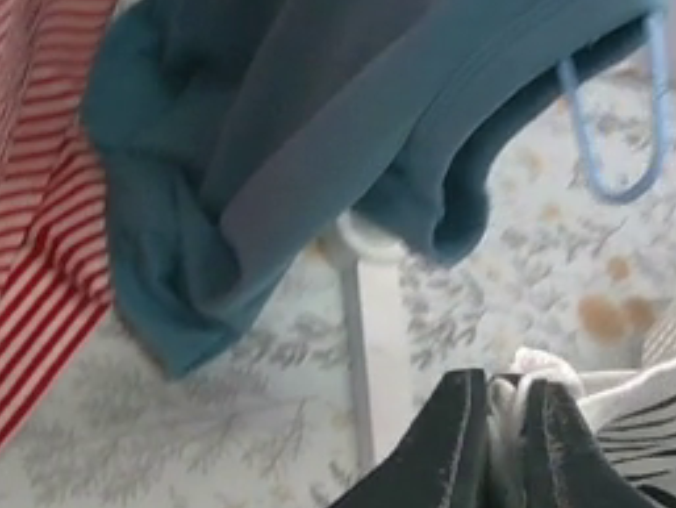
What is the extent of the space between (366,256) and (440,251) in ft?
0.653

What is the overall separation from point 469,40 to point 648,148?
1.849ft

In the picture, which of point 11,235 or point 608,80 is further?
point 608,80

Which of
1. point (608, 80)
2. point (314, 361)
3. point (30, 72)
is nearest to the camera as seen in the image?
point (30, 72)

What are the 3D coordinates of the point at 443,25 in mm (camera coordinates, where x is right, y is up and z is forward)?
(37, 78, 353)

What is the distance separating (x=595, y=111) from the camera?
2.823 feet

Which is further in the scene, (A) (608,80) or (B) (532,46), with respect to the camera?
(A) (608,80)

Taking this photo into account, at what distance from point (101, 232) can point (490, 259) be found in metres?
0.275

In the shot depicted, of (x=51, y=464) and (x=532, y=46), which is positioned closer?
(x=532, y=46)

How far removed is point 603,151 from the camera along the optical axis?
83.9cm

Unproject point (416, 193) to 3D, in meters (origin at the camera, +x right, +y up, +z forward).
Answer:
(0.034, 0.025, 0.436)

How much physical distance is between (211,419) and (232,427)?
12 mm

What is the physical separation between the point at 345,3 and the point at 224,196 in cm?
16.2

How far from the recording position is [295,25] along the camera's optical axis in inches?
19.56

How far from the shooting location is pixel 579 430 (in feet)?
0.381

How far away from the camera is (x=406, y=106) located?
0.387 m

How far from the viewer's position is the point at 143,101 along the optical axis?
2.092 feet

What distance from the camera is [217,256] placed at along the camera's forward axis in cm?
57.1

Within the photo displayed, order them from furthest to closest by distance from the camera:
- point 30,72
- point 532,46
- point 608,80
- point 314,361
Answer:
point 608,80 → point 314,361 → point 30,72 → point 532,46

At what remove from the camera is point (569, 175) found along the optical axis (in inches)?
31.69

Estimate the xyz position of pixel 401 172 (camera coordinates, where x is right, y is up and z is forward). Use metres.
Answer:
(0.027, 0.034, 0.431)

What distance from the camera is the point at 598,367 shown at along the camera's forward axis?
0.714 m
